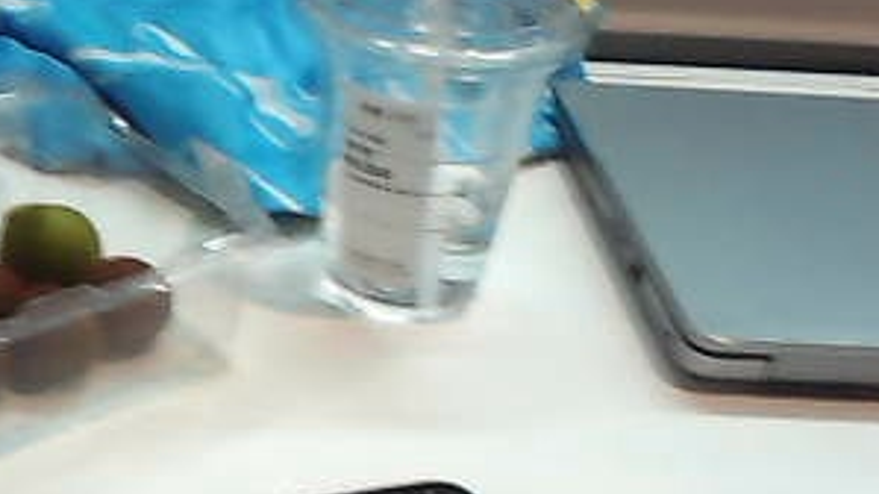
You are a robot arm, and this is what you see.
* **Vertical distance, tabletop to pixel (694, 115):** 2.1 cm
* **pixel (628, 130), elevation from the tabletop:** 2.1 cm
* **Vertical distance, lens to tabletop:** 24.6 cm
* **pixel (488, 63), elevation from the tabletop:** 10.0 cm
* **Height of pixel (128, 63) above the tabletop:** 3.9 cm
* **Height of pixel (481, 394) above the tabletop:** 0.0 cm
